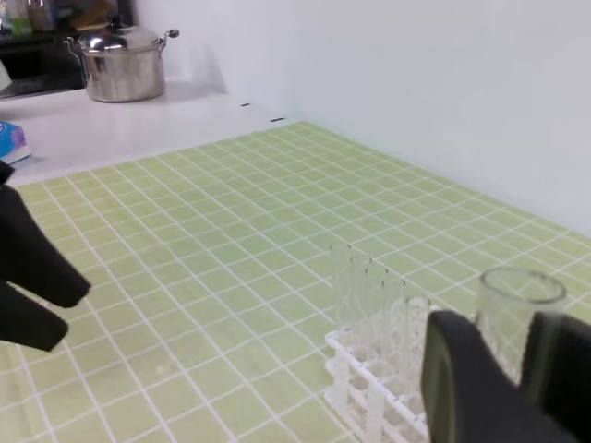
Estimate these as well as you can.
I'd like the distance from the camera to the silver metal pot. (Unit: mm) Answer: approximately 1256 mm
